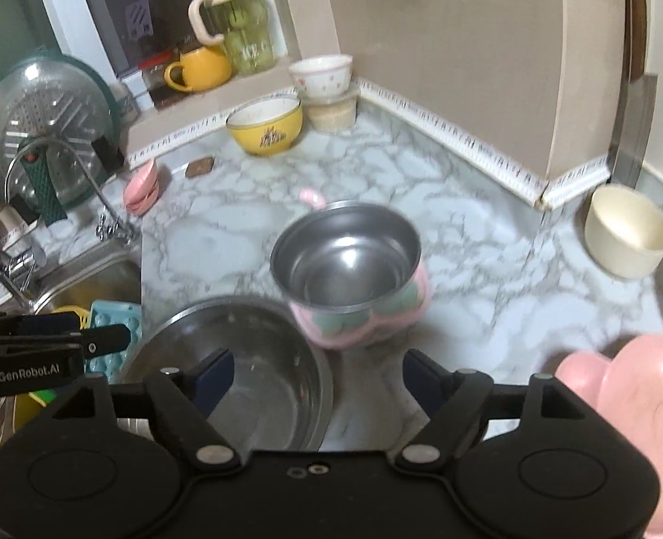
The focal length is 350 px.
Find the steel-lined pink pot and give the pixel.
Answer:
350,272
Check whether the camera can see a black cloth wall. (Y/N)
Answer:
N.
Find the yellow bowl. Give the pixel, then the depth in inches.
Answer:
265,127, 20.0 inches
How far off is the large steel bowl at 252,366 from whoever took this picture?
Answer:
~11.9 inches.
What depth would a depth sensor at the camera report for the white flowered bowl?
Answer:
~19.8 inches.
